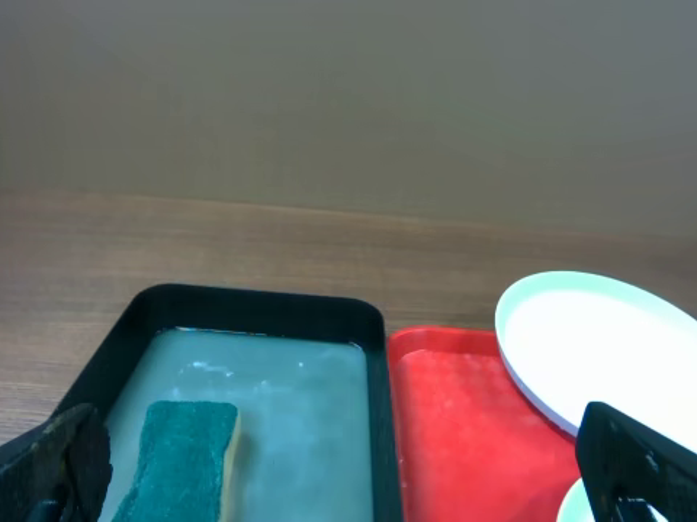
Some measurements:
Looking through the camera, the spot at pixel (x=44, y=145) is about 58.7 cm away.
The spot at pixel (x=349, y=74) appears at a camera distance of 54.0 cm.
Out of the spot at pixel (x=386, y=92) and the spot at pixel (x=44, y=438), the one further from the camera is the spot at pixel (x=386, y=92).
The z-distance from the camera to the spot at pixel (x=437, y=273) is 51.3 cm.
